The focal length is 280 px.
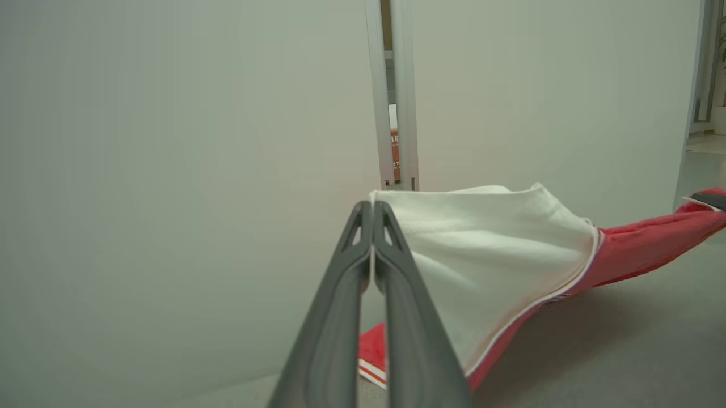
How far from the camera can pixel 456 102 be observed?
0.564m

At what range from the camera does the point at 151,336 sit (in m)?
0.498

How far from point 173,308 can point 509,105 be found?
2.576 feet

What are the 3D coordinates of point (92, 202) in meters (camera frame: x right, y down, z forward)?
(-0.437, 0.010, 0.432)

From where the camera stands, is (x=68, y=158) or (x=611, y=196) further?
(x=611, y=196)

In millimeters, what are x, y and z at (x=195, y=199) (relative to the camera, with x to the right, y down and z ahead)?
(-287, 6, 475)

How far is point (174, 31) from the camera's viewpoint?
1.378 feet

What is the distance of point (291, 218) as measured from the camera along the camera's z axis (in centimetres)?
52.8

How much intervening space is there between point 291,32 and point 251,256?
0.407 metres

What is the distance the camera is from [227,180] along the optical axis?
1.586 feet

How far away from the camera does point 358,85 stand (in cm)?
51.4

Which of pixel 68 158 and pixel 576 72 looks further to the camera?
pixel 576 72

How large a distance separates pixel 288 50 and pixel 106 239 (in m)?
0.441

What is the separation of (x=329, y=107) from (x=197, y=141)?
9.18 inches

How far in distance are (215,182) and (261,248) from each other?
14.6 centimetres

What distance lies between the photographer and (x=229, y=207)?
1.618 ft

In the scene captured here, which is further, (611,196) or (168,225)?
(611,196)

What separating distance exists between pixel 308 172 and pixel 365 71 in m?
0.216

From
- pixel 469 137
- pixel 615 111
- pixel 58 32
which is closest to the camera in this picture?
pixel 58 32

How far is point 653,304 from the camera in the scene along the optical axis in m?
0.351

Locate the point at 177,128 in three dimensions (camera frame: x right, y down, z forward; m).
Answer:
(-0.302, -0.110, 0.447)

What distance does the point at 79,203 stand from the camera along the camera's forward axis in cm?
42.8

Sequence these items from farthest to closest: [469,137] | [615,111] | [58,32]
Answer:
1. [615,111]
2. [469,137]
3. [58,32]
